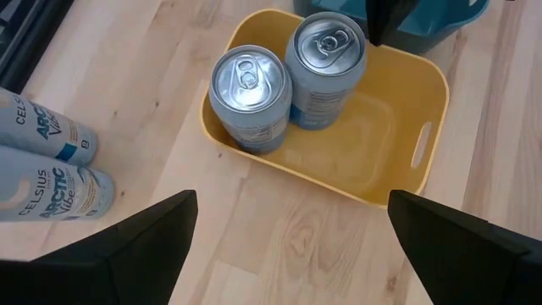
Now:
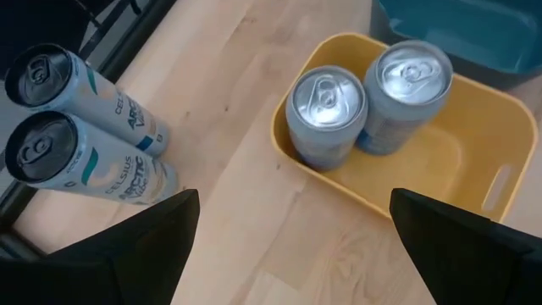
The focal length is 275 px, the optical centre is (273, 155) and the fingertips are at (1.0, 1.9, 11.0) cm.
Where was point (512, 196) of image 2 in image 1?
[433, 150]
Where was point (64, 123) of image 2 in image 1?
out of view
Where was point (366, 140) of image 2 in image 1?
[300, 116]
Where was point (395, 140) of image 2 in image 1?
[326, 112]
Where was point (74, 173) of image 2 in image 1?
out of view
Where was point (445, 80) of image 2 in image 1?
[360, 47]
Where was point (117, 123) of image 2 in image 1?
[22, 134]
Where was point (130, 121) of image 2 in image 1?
[41, 130]
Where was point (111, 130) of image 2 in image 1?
[16, 144]
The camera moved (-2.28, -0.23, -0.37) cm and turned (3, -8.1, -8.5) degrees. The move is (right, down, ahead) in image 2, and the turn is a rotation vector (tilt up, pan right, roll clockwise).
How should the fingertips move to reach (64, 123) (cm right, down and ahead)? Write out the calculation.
In image 1: out of view, so can't triangulate
Estimated depth ≈ 19.4 cm
Right of the camera ≈ -14.9 cm
Down from the camera ≈ -2.3 cm
From the fingertips = (right, down, depth) − fingertips = (-14.9, -2.3, 19.4) − (1.0, 1.9, 11.0) = (-15.9, -4.2, 8.4) cm
If I closed now, would that point be between the fingertips? no
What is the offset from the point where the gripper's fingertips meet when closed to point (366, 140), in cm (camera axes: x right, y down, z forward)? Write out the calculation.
In image 1: (300, 116)
Lens distortion: small
Without the rotation = (300, 116) rotated by (-3, 8.1, 8.5) degrees = (344, 137)
Shift in x = 344 − 366 = -22 px
Pixels from centre = 344 − 273 = 71 px
Depth = (focal length × move right − pixels from centre × move ahead) / shift = (275 × (-2.28) − 71 × (-0.37)) / (-22) = (-627 − (-26.27)) / (-22) = -600.73 / (-22) = 27.3 cm
Right of the camera = (x − centre x) × depth / focal length = (366 − 273) × 27.3 / 275 = 9.2 cm
Down from the camera = (y − centre y) × depth / focal length = (140 − 155) × 27.3 / 275 = -1.5 cm
From the fingertips = (right, down, depth) − fingertips = (9.2, -1.5, 27.3) − (1.0, 1.9, 11.0) = (8.2, -3.4, 16.3) cm
If I closed now, would that point be between the fingertips? no
